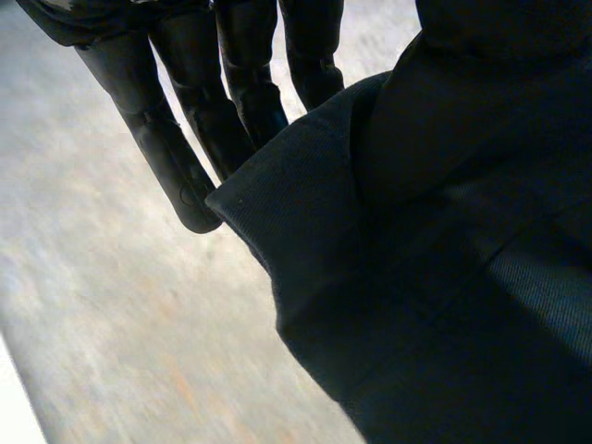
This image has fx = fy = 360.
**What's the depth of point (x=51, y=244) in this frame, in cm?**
It's about 72.1 centimeters away.

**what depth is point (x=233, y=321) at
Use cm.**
Close to 68.5 centimeters.

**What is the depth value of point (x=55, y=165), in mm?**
Its depth is about 788 millimeters.

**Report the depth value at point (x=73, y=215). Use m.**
Roughly 0.747 meters.

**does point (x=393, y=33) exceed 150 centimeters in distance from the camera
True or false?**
False.

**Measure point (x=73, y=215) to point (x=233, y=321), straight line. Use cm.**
Approximately 40.3 centimeters.

